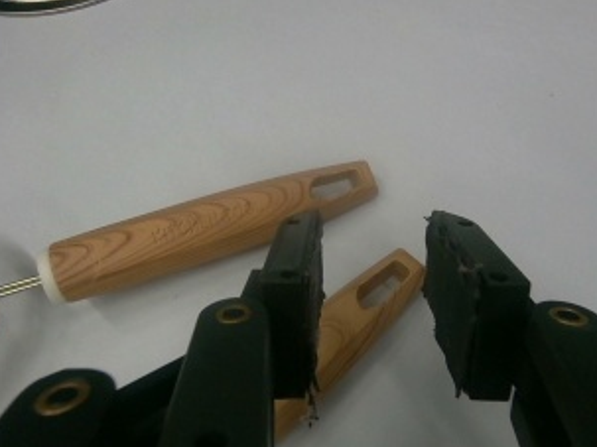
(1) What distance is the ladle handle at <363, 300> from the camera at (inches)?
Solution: 6 inches, roughly.
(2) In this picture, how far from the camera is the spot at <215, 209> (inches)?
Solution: Close to 6 inches.
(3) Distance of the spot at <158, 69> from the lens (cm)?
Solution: Around 23 centimeters.
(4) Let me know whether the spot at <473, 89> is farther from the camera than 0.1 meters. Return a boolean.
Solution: true
